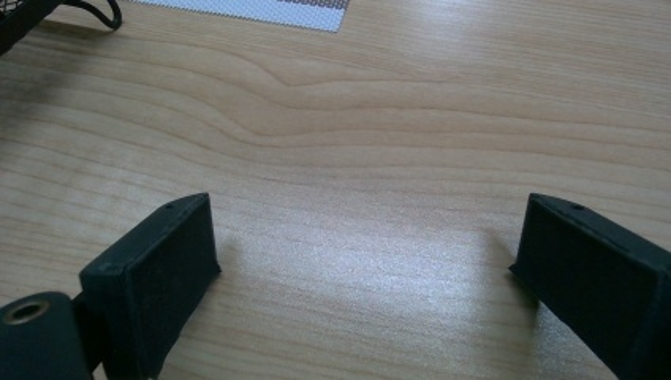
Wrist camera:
I want to know how far the spot at pixel (117,155) is from the camera. Give it in cm. Answer: 11.8cm
What's the depth to the spot at pixel (353,296), in cm? Answer: 9.6cm
Say how far the spot at pixel (595,64) is from the spot at pixel (353,296). Give it in cm. Answer: 13.2cm
Find the depth of the spot at pixel (272,124). Give it in cm. Answer: 12.3cm
Kindly provide the distance between the spot at pixel (523,60) and the spot at pixel (434,225). Give it in cm. Answer: 8.2cm
